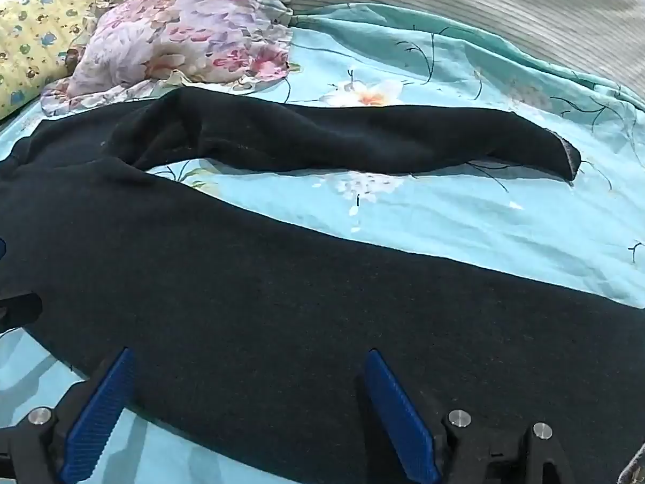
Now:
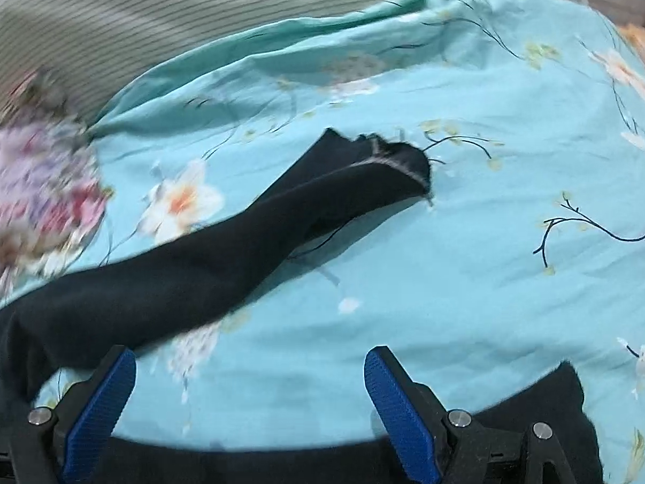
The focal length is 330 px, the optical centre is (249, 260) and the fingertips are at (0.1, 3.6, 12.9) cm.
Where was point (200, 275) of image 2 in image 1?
[399, 137]
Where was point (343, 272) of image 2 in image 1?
[511, 188]
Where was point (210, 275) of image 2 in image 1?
[410, 140]
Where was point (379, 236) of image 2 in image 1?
[536, 183]
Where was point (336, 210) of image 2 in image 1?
[514, 152]
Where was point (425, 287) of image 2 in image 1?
[563, 223]
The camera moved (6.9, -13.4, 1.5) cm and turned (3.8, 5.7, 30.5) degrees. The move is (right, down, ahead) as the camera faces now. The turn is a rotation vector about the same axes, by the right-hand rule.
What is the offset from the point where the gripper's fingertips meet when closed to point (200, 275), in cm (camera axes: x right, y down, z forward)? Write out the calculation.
Same point in image 1: (399, 137)
Lens distortion: too large to triangulate
Estimated depth: about 22.9 cm
Right of the camera = (x - centre x) * depth / focal length = (200 - 249) * 22.9 / 330 = -3.4 cm
Down from the camera = (y - centre y) * depth / focal length = (275 - 260) * 22.9 / 330 = 1.0 cm
From the fingertips = (right, down, depth) - fingertips = (-3.4, 1.0, 22.9) - (0.1, 3.6, 12.9) = (-3.5, -2.6, 10.0) cm
Is that point where the fingertips would close? no
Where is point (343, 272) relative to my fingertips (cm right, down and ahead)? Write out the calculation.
Same point in image 1: (511, 188)
Lens distortion: too large to triangulate
Estimated depth: about 19.1 cm
Right of the camera: about 5.6 cm
Down from the camera: about 0.7 cm
From the fingertips = (right, down, depth) - fingertips = (5.6, 0.7, 19.1) - (0.1, 3.6, 12.9) = (5.5, -2.9, 6.2) cm
Is that point where the fingertips would close? no
